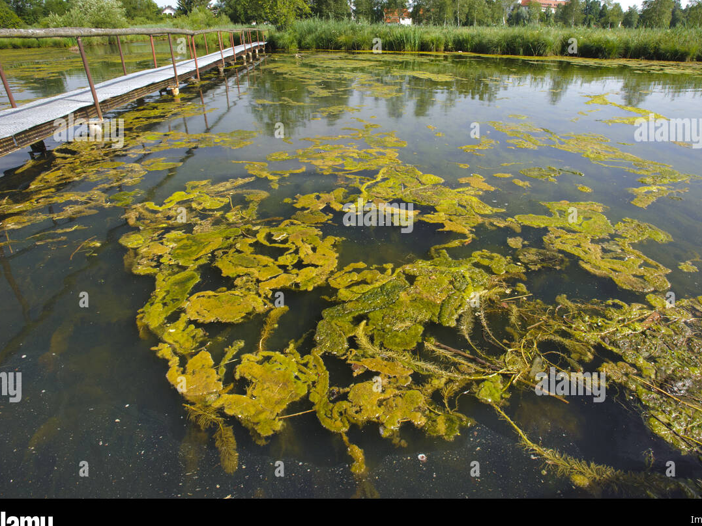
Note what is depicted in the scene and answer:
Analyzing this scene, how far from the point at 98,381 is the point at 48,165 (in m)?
3.40

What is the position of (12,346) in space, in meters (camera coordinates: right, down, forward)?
(-1.52, 0.37, 1.79)

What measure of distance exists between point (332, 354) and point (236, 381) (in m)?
0.41

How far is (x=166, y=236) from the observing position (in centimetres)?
258

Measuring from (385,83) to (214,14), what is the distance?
41.4 metres

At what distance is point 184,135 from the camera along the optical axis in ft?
15.7

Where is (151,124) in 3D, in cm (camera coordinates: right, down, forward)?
(-277, -195, 525)

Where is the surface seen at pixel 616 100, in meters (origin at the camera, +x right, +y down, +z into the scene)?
(5.06, -3.09, 6.41)

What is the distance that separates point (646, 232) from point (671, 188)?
1.15m

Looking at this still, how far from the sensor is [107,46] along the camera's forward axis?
20401 mm

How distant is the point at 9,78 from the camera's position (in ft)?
29.5

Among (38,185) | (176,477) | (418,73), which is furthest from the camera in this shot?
(418,73)

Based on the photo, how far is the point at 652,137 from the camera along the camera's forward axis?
4.46 metres

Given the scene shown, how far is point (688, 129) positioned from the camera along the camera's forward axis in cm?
480

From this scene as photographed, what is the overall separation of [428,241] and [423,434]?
4.57 ft

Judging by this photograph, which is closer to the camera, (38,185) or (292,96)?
(38,185)

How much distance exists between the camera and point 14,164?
13.1 feet

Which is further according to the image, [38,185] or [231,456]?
[38,185]

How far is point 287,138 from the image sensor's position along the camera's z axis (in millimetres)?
4553

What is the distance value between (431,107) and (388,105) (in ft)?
2.43

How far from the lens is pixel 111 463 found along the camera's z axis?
4.32 feet

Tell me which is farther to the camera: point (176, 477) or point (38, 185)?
point (38, 185)

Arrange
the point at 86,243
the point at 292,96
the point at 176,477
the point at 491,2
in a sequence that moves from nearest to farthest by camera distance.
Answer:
the point at 176,477
the point at 86,243
the point at 292,96
the point at 491,2
